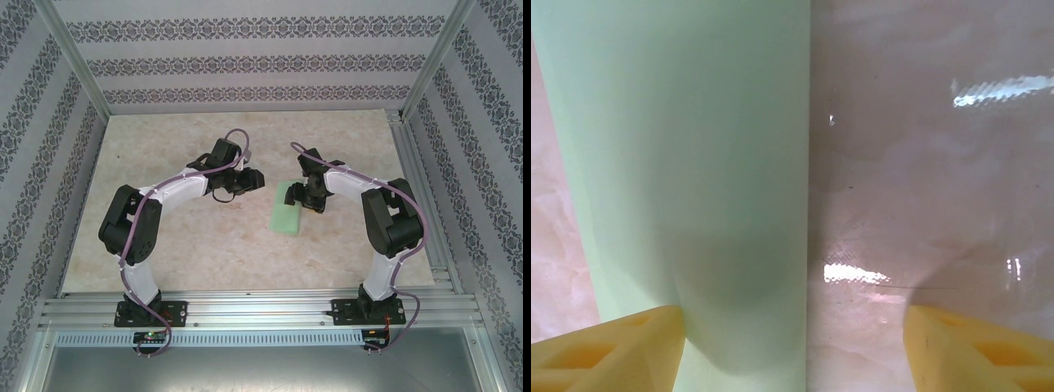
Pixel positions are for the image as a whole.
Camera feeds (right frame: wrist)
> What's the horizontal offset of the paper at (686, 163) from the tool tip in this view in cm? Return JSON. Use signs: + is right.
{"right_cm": -2.8}
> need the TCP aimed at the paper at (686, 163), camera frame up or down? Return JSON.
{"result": "up"}
